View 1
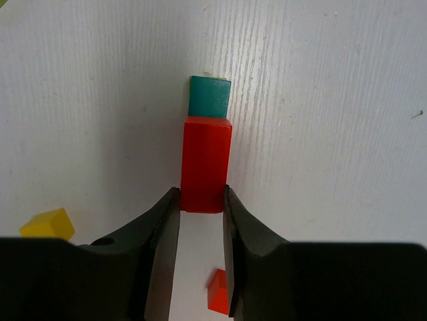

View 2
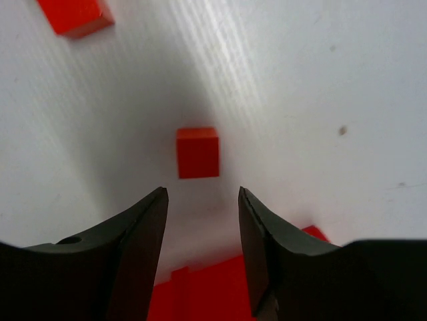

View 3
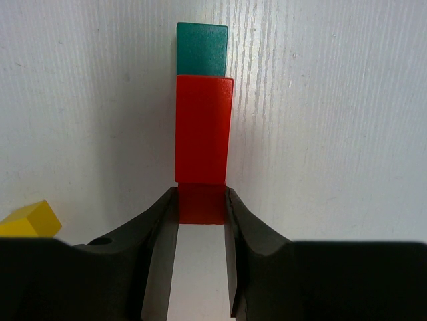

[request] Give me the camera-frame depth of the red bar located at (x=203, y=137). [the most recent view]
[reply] 4.8 inches
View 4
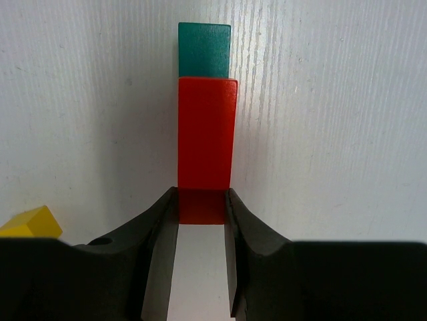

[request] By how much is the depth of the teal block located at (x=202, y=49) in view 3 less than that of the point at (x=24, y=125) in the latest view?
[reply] 1.7 inches
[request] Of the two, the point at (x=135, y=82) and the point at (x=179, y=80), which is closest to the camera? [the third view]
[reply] the point at (x=179, y=80)
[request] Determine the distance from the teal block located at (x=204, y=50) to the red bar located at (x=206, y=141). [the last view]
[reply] 1.7 inches
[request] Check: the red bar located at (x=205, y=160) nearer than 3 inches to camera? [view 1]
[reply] no
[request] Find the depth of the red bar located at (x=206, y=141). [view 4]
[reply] 4.8 inches
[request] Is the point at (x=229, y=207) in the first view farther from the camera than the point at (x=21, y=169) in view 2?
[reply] no
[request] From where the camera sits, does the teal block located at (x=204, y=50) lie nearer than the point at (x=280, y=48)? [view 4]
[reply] yes
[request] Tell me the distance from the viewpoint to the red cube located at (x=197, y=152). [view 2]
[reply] 5.9 inches
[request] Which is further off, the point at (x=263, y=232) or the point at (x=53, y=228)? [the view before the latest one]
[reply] the point at (x=53, y=228)
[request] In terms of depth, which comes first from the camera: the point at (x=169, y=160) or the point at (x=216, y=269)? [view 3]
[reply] the point at (x=169, y=160)
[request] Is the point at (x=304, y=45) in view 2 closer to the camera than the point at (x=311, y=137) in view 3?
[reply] yes
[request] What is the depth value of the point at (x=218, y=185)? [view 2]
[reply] 7.4 inches
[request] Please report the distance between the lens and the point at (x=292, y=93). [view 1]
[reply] 8.0 inches
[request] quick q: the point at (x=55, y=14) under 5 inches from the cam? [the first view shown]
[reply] no
